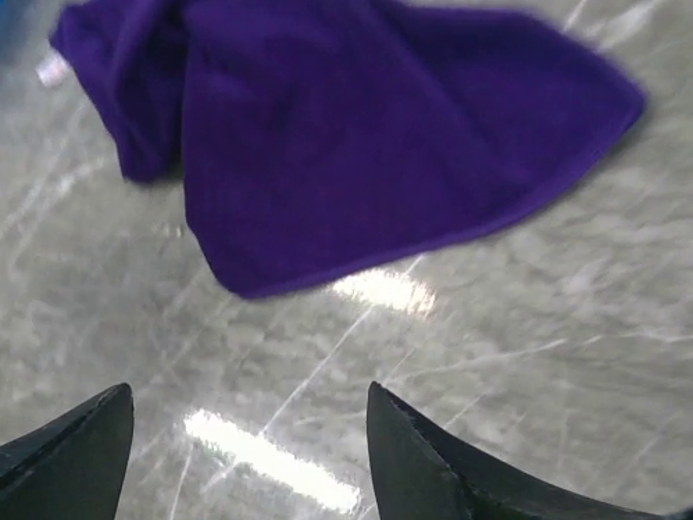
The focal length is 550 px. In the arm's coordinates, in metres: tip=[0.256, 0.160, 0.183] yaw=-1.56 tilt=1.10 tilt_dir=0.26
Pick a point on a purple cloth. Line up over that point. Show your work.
Purple cloth: at (349, 135)
Where the gripper would land: (395, 411)
Gap right in the picture ≈ -0.018 m
Gap up in the picture ≈ 0.161 m
Picture right, in the arm's axes = (cos(yaw), sin(yaw)) = (cos(-1.56), sin(-1.56)) = (0.011, -1.000)
Picture up, in the arm's axes = (-sin(yaw), cos(yaw)) = (1.000, 0.011)
Move = gap right × picture right + gap up × picture up = -0.018 × (0.011, -1.000) + 0.161 × (1.000, 0.011) = (0.161, 0.020) m
Goal = tip + move = (0.256, 0.160) + (0.161, 0.020) = (0.417, 0.180) m
Distance to move = √(0.161² + 0.020²) = 0.162 m
Lined up before the move (within 0.02 m)? 0.162 ≥ 0.02, so no
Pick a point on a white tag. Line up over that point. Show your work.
White tag: at (53, 70)
Where the gripper would land: (395, 411)
Gap right in the picture ≈ -0.271 m
Gap up in the picture ≈ 0.284 m
Picture right, in the arm's axes = (cos(yaw), sin(yaw)) = (cos(-1.56), sin(-1.56)) = (0.011, -1.000)
Picture up, in the arm's axes = (-sin(yaw), cos(yaw)) = (1.000, 0.011)
Move = gap right × picture right + gap up × picture up = -0.271 × (0.011, -1.000) + 0.284 × (1.000, 0.011) = (0.281, 0.274) m
Goal = tip + move = (0.256, 0.160) + (0.281, 0.274) = (0.537, 0.434) m
Distance to move = √(0.281² + 0.274²) = 0.392 m
Lined up before the move (within 0.02 m)? 0.392 ≥ 0.02, so no
